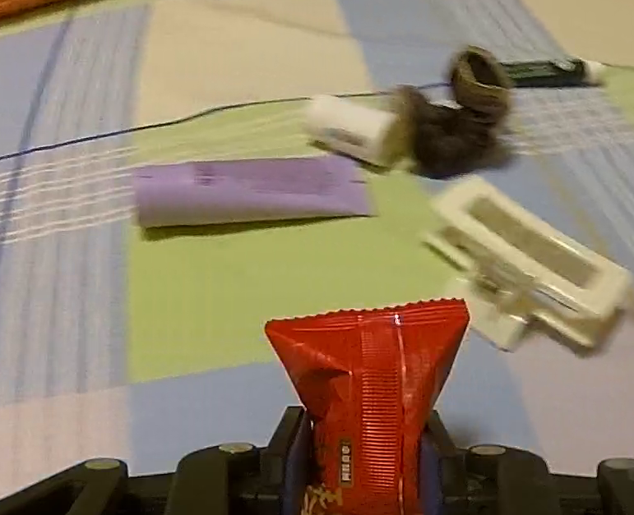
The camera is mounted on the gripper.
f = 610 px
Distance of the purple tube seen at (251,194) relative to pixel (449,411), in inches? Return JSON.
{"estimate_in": 5.1}
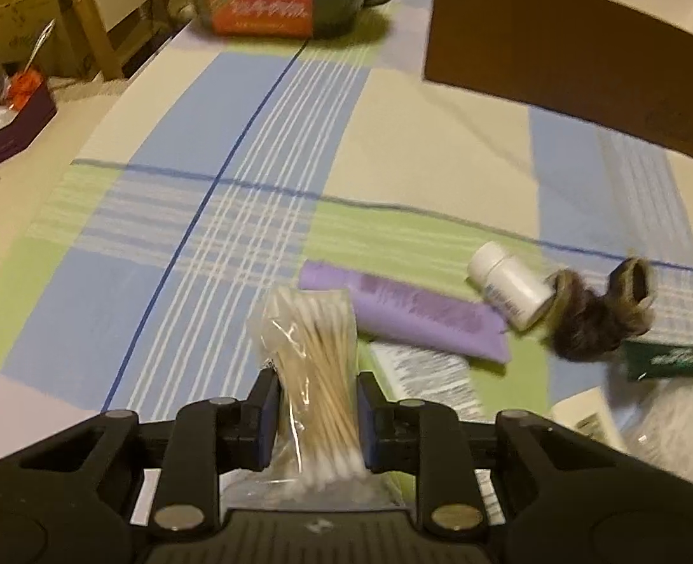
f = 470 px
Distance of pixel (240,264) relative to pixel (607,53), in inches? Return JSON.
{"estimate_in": 13.0}
